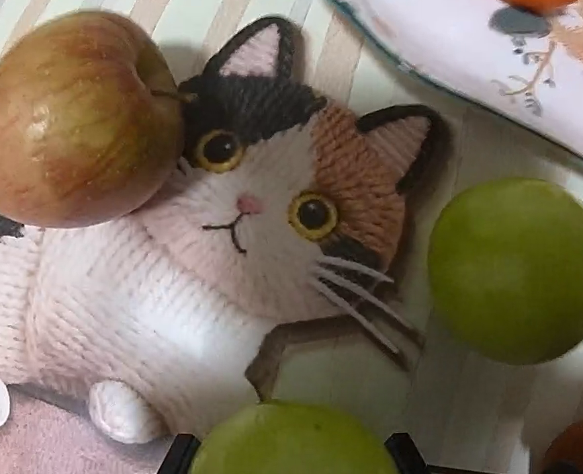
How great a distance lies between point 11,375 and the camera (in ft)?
0.40

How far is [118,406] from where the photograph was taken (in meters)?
0.12

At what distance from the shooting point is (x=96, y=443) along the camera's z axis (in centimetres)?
11.9

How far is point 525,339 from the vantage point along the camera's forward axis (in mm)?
90

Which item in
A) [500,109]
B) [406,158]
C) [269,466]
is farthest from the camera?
[406,158]

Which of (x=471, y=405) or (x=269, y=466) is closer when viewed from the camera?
(x=269, y=466)

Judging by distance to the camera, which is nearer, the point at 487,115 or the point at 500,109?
the point at 500,109

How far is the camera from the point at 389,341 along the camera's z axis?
13.1 cm

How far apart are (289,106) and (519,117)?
8.0 centimetres

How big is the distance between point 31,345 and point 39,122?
8.7cm

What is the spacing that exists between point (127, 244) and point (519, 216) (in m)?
0.12

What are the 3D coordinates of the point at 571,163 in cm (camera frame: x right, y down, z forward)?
(11.9, -3.9, 14.7)

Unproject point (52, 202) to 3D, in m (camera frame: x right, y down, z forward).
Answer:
(-0.058, -0.012, 0.090)

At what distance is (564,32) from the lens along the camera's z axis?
0.15m

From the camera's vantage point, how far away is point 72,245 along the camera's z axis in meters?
0.13

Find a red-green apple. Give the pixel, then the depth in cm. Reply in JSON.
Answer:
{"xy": [76, 120], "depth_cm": 8.2}

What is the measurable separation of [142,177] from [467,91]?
4.27 inches

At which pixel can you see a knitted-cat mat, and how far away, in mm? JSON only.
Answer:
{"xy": [154, 281], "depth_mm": 131}

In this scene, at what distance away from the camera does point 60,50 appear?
0.08m
